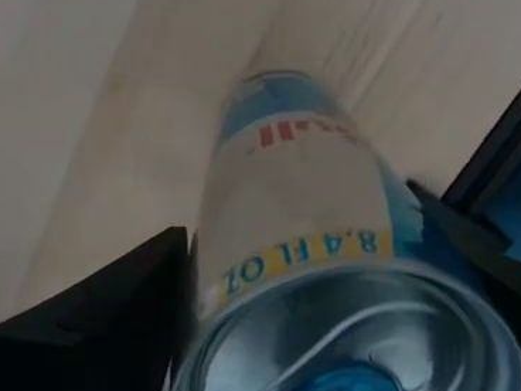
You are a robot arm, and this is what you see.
the slim blue-and-silver can located at 309,199 distance (gripper tips): 32 millimetres
